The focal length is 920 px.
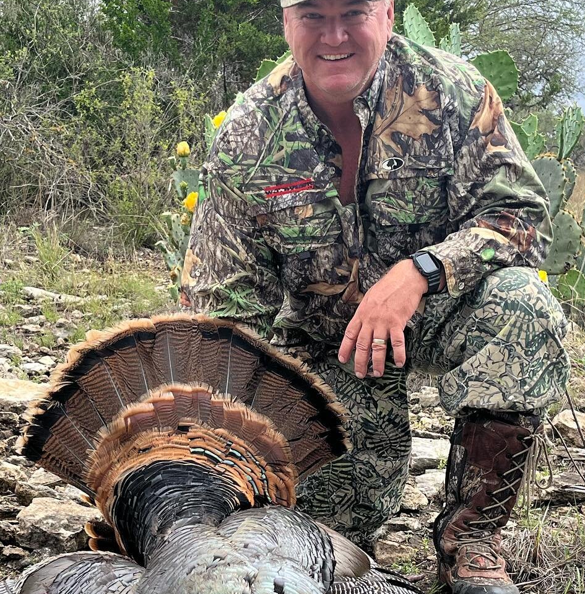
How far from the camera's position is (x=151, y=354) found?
304 centimetres

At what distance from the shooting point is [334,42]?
326cm

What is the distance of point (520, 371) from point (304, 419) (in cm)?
75

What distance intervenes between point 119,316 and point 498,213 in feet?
11.9

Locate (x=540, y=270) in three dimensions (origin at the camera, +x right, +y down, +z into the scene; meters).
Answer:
(1.35, -0.14, 5.01)

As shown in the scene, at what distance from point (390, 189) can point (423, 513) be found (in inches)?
57.1

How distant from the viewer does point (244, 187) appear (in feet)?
11.4

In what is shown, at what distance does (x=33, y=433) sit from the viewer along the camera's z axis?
297 centimetres

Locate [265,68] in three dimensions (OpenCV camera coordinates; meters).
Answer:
(-0.16, -1.39, 5.67)

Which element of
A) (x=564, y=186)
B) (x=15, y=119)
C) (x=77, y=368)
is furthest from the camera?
(x=15, y=119)

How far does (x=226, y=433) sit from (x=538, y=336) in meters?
1.11

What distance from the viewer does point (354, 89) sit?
3.33m

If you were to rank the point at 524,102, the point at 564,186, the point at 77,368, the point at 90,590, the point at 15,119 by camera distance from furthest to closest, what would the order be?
the point at 524,102 → the point at 15,119 → the point at 564,186 → the point at 77,368 → the point at 90,590

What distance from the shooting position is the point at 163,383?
3.02 metres

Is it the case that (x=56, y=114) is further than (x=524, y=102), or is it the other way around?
(x=524, y=102)

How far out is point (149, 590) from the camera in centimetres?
237

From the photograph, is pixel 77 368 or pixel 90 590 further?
pixel 77 368

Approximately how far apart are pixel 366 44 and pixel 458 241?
30.1 inches

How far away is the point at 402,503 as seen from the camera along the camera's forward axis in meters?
3.98

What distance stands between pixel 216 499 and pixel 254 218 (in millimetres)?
1203

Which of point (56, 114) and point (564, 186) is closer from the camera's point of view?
point (564, 186)

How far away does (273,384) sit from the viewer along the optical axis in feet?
10.2

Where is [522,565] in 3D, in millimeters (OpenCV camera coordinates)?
(837, 976, 3310)
